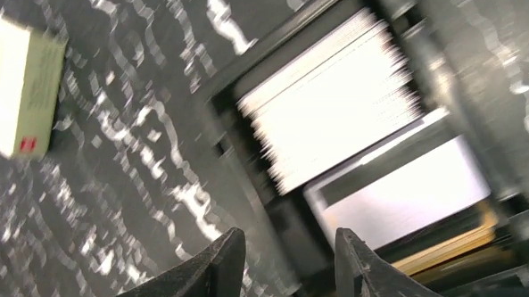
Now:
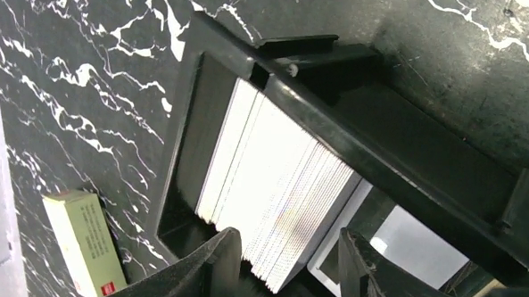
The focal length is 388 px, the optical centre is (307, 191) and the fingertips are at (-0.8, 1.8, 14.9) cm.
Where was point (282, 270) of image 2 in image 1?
[302, 177]
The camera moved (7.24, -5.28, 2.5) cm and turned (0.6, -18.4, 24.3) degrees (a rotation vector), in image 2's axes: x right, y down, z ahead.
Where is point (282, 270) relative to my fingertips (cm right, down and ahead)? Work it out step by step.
Same point in image 1: (302, 177)
Lens distortion: small
With the camera's turn undone = (302, 177) rotated by (-0.6, 18.4, -24.3) degrees = (422, 157)
Parallax in x = 422 - 282 = 140 px
Pixels from centre = 422 - 307 = 115 px
Depth = (focal length × move right - pixels from centre × move ahead) / parallax = (388 × 7.24 - 115 × 2.5) / 140 = (2809.12 - 287.5) / 140 = 2521.62 / 140 = 18.0 cm
Right of the camera = (x - centre x) × depth / focal length = (282 - 307) × 18.0 / 388 = -1.2 cm
Down from the camera = (y - centre y) × depth / focal length = (270 - 191) × 18.0 / 388 = 3.7 cm
Offset = (right, down, depth) - fingertips = (-1.2, 3.7, 18.0) - (-0.8, 1.8, 14.9) = (-0.4, 1.9, 3.1) cm
Would closing now pinch that exact spot? no
